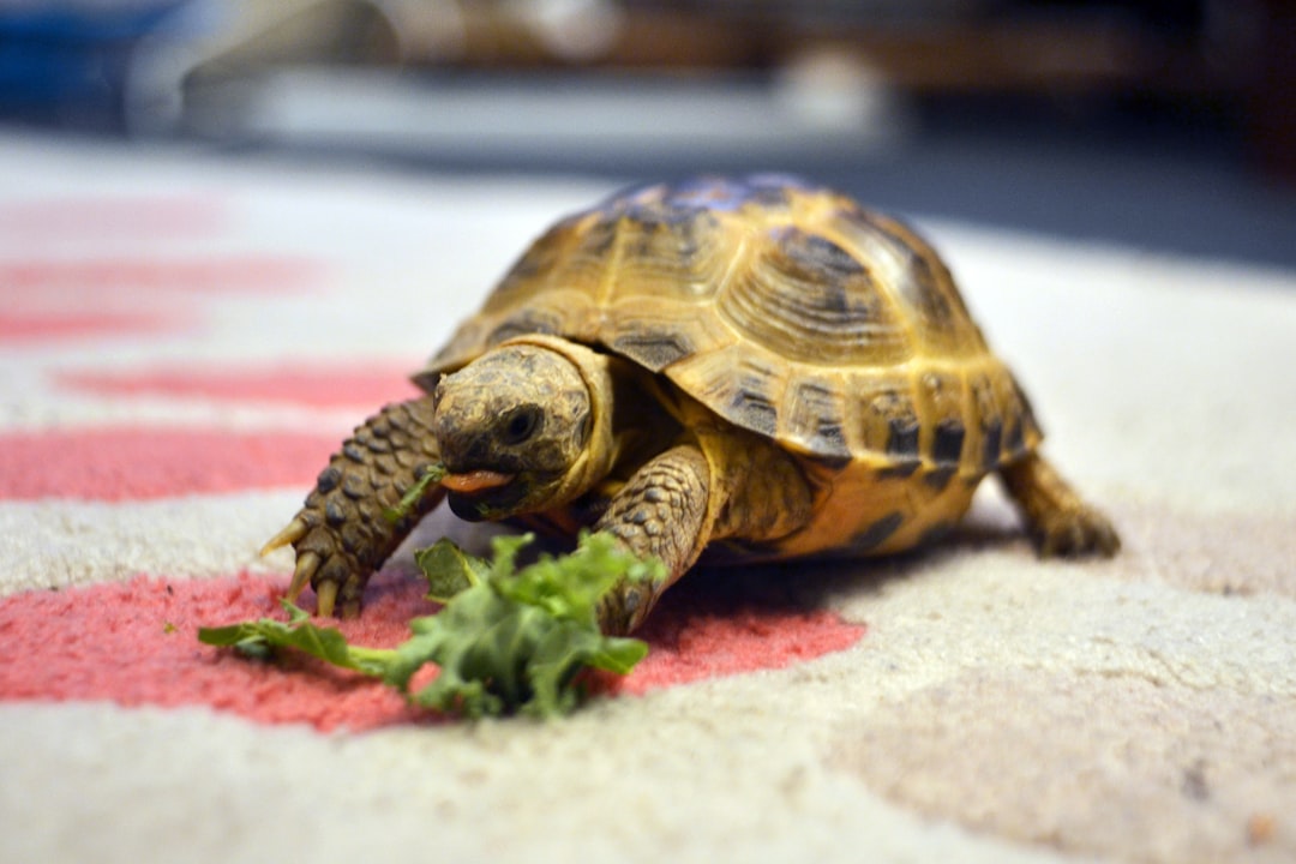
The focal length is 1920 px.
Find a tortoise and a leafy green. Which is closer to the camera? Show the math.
Tortoise: at (700, 395), depth: about 38.9 cm
Leafy green: at (486, 631), depth: about 34.1 cm
Depths: 34.1 < 38.9
Answer: leafy green
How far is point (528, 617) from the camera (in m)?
0.341
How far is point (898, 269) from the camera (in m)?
0.439
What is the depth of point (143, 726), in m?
0.330
